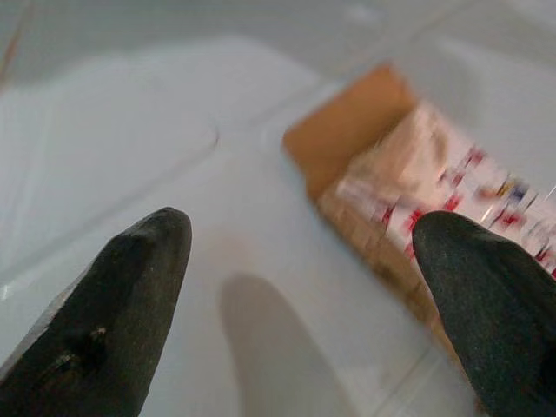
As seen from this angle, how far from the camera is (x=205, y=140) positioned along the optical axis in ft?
0.514

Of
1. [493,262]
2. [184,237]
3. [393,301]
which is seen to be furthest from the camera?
[393,301]

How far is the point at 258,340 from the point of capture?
0.116 meters

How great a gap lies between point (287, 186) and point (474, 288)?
3.53 inches

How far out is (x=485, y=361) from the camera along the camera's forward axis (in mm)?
73

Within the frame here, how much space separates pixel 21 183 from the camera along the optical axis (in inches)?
5.46

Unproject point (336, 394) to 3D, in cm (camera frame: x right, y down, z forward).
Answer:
(1.9, 6.1, 11.3)

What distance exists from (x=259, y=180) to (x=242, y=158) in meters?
0.014

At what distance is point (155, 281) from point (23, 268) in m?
0.083

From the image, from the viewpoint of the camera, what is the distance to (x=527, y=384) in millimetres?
64

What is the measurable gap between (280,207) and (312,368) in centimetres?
6.1

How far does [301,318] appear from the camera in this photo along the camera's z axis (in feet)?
0.399

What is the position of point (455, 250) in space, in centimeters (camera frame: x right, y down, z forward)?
(4.1, 1.1, 8.0)

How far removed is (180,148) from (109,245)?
0.283ft

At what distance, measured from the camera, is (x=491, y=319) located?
2.73 inches

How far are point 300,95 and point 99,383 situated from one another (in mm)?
148

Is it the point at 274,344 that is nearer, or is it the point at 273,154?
the point at 274,344

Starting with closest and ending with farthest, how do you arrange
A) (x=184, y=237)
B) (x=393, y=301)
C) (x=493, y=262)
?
(x=493, y=262) → (x=184, y=237) → (x=393, y=301)

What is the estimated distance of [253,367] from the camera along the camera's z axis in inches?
4.41

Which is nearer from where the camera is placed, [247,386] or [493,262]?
[493,262]

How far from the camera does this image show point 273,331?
0.388ft

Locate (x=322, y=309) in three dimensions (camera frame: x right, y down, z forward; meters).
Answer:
(0.016, 0.037, 0.124)

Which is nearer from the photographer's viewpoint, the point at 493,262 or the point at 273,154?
the point at 493,262
